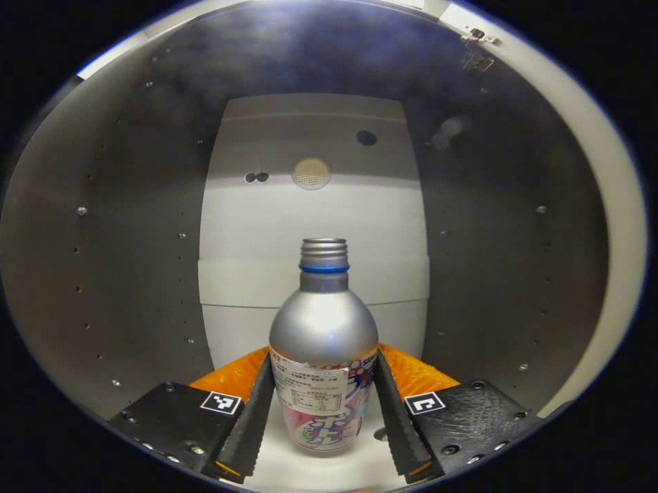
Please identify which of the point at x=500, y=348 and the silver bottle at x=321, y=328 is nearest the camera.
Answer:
the silver bottle at x=321, y=328
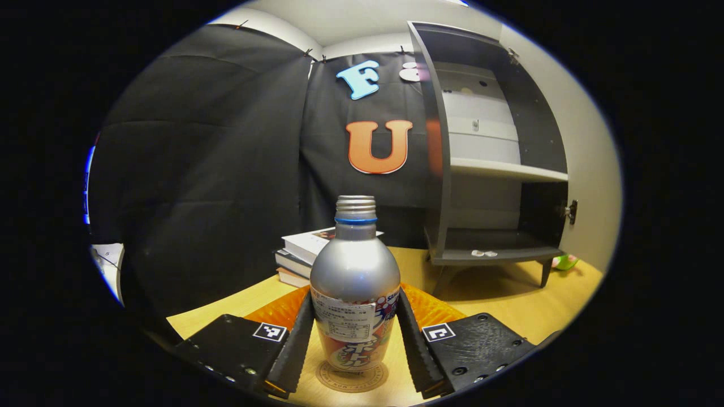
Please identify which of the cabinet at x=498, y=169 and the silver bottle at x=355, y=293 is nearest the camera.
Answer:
the silver bottle
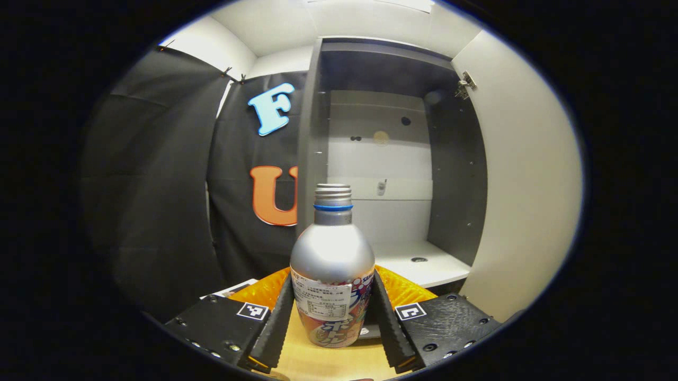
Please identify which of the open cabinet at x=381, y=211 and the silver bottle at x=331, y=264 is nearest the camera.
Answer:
the silver bottle
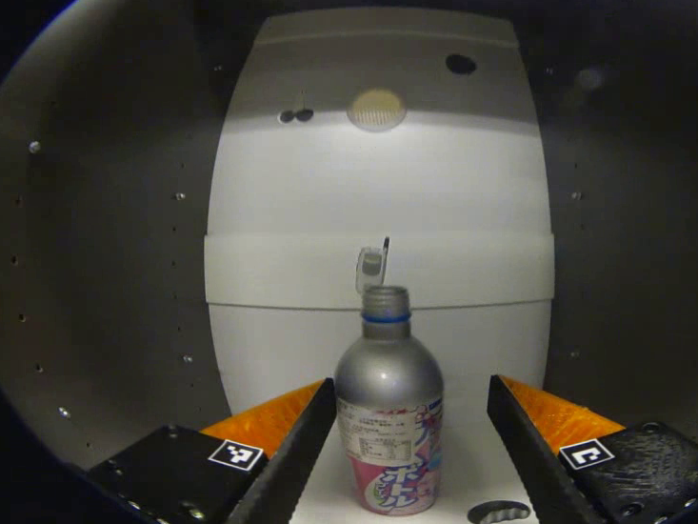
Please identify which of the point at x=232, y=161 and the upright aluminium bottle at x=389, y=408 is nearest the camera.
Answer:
the upright aluminium bottle at x=389, y=408
